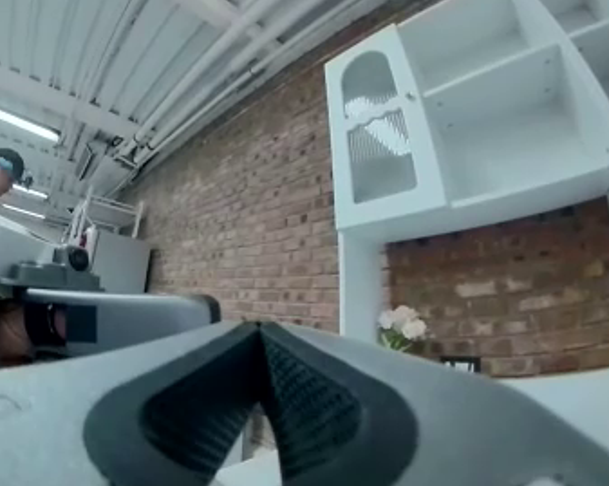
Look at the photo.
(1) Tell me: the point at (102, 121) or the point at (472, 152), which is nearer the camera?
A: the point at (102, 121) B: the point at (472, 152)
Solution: B: the point at (472, 152)
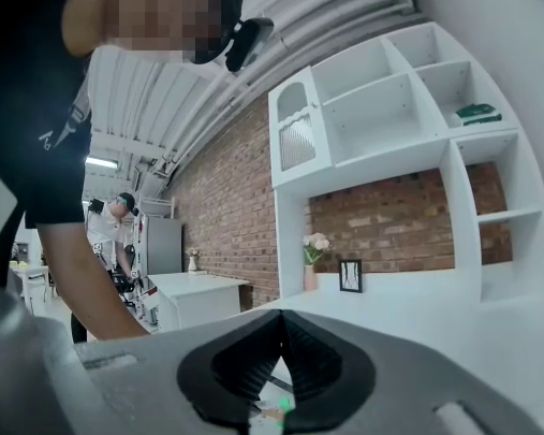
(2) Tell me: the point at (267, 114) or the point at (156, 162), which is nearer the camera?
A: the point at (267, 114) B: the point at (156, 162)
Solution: A: the point at (267, 114)
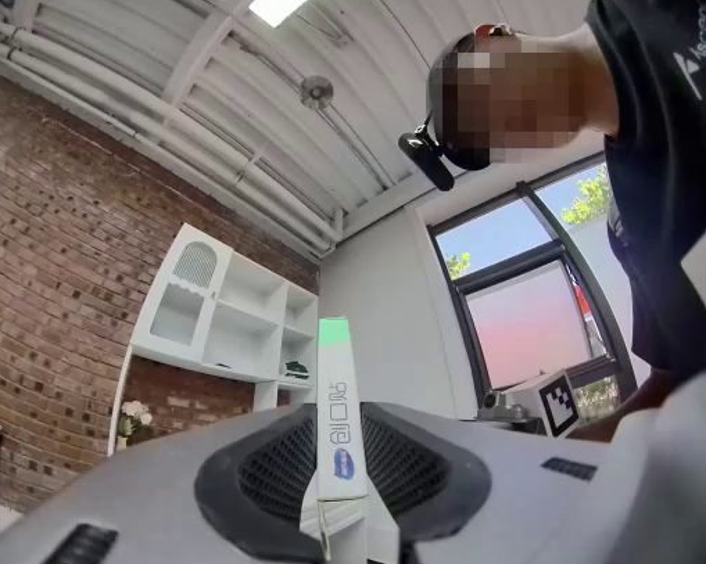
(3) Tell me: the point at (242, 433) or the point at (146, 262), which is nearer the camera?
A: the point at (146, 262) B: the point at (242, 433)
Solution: B: the point at (242, 433)
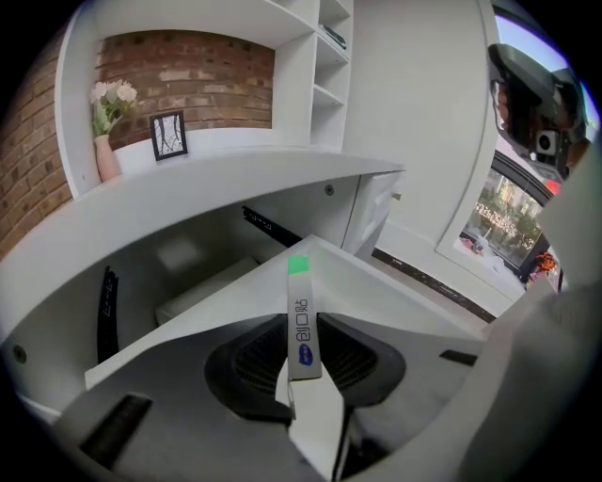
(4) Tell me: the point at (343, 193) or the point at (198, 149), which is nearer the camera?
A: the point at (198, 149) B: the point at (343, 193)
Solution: B: the point at (343, 193)
